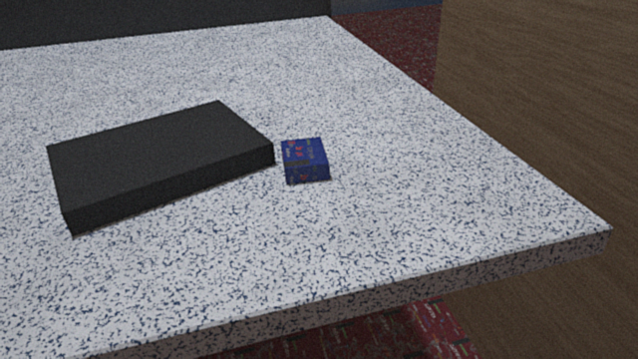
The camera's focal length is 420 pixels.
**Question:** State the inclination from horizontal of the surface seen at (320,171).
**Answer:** 90 degrees.

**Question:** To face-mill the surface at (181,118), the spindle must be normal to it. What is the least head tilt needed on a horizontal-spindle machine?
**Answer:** 90 degrees.

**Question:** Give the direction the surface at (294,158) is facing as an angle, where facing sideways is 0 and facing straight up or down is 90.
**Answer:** 90 degrees.

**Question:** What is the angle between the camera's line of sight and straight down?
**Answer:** 57 degrees.

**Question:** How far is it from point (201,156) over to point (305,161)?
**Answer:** 97 mm.

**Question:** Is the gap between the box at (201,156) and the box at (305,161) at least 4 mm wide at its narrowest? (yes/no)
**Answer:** Yes.

